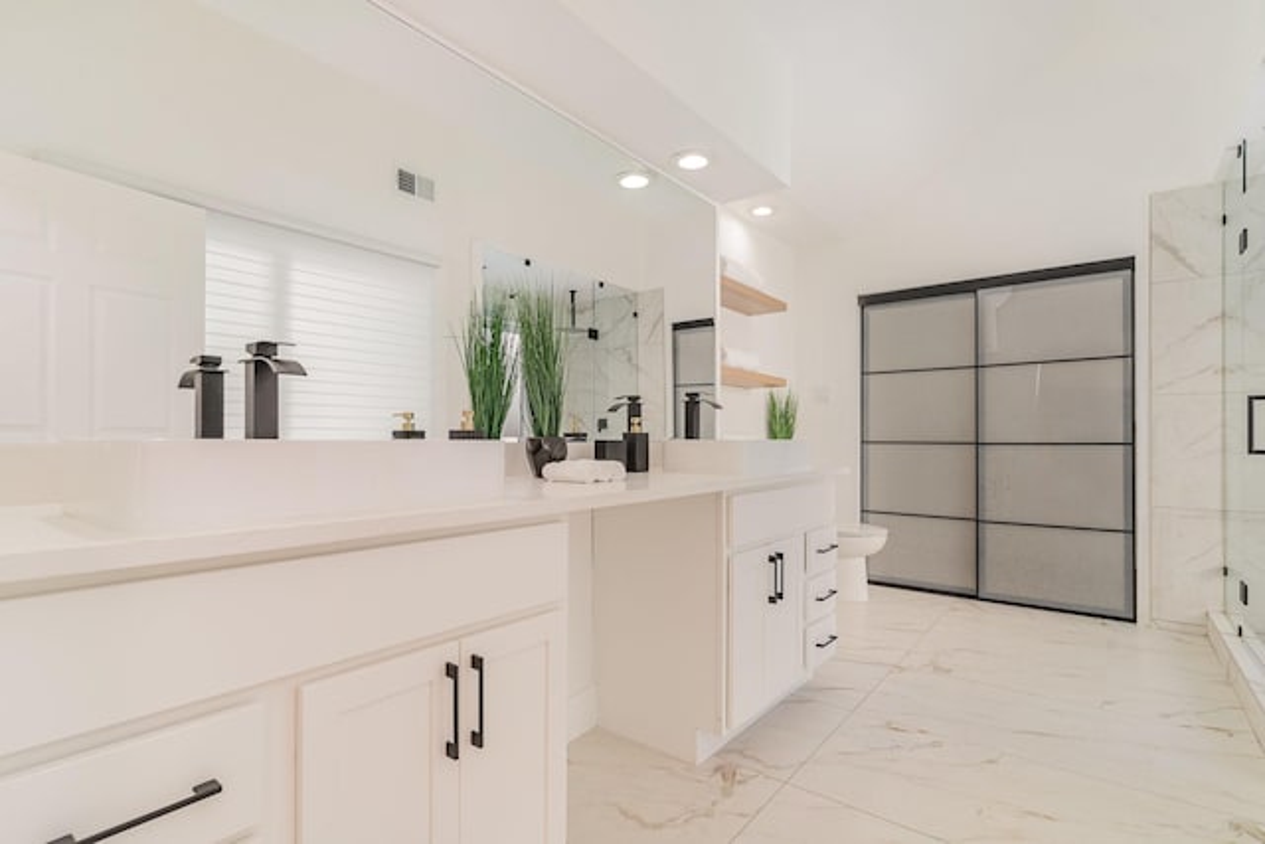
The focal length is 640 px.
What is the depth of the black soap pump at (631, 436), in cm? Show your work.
Edges: (623, 396), (639, 473)
Real span: about 26.9 cm
Apparent span = sqrt((639 - 623)^2 + (473 - 396)^2) = 79 px
Distance = focal length * real span / apparent span = 640 * 26.9 / 79 = 217.9 cm
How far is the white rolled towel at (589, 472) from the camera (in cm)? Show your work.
Edges: (542, 471), (626, 471)
Real span: about 21.0 cm
Apparent span = 626 - 542 = 84 px
Distance = focal length * real span / apparent span = 640 * 21.0 / 84 = 160.0 cm
